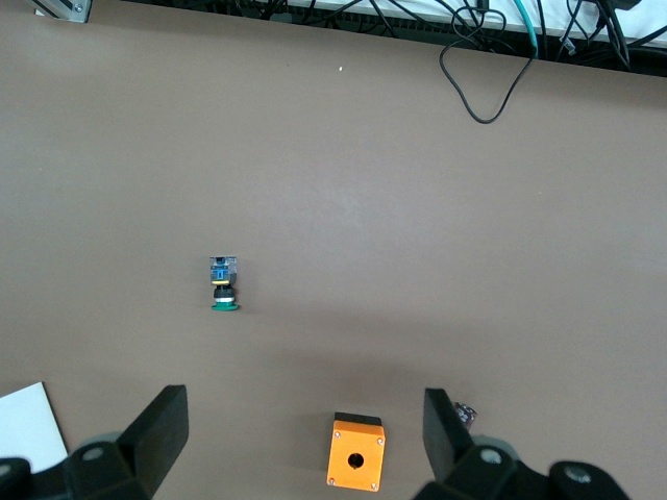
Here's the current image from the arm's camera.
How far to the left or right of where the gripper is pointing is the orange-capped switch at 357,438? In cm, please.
Around 4.4 centimetres right.
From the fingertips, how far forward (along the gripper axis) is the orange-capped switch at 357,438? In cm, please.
36.4 centimetres along the approach axis.
